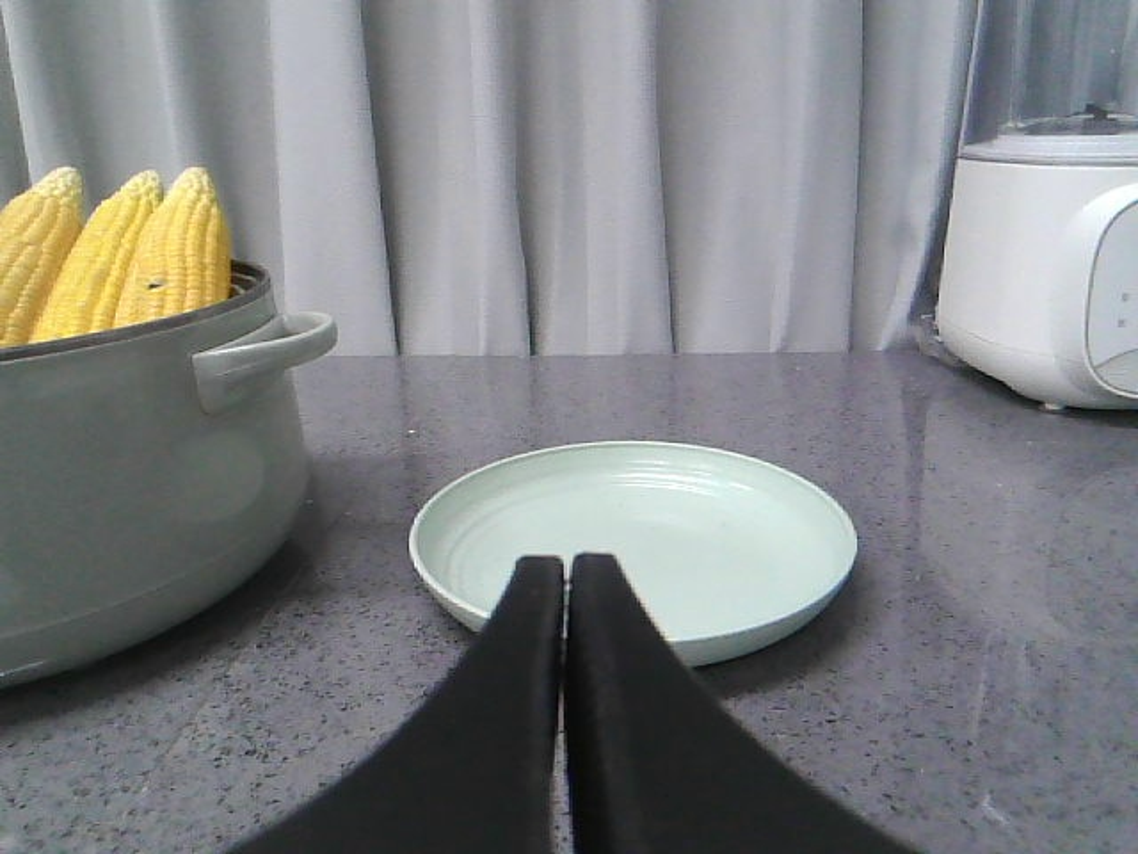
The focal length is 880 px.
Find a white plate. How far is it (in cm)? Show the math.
Position in the image: (733, 550)
Edge pixels: (419, 510), (844, 579)
Apparent span = √((844 - 419)² + (579 - 510)²) = 431 px
Real span ≈ 19.2 cm
Depth = focal length · real span / apparent span = 880 · 19.2 / 431 = 39.2 cm
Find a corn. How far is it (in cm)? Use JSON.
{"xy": [84, 294], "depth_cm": 41.8}
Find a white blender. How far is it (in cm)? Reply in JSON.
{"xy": [1037, 306], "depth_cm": 58.3}
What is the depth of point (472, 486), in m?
0.45
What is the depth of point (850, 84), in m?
0.71
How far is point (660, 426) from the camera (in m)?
0.60
